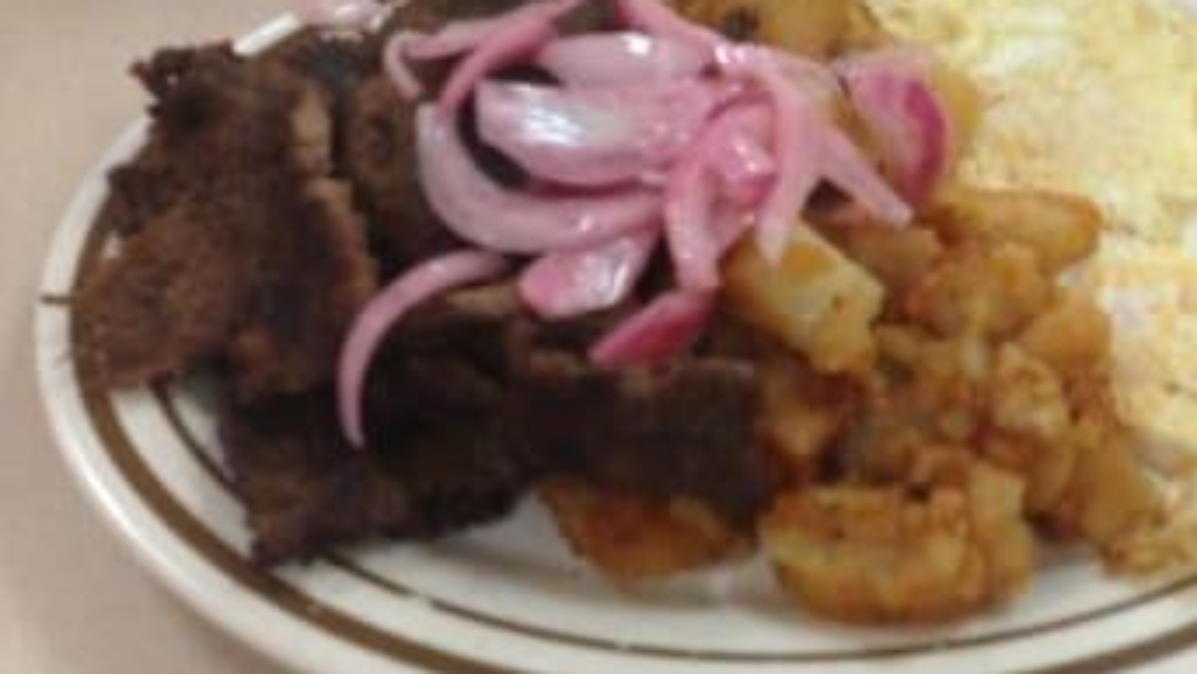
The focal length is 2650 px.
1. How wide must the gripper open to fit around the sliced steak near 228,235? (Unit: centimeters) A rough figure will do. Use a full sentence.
The real-world width of the sliced steak near 228,235 is close to 6 centimeters.
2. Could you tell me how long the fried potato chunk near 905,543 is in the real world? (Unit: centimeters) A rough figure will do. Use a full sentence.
The object referred to as the fried potato chunk near 905,543 is roughly 5 centimeters long.
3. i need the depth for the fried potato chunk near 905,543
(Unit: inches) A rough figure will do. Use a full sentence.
The estimated depth of the fried potato chunk near 905,543 from the camera is 20 inches.
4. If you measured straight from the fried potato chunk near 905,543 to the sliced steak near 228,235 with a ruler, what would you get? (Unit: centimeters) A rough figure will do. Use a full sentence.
As the crow flies, the fried potato chunk near 905,543 to the sliced steak near 228,235 is 15 centimeters.
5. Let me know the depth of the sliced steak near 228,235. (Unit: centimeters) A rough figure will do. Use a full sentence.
In this image, the depth of the sliced steak near 228,235 is roughly 52 centimeters.
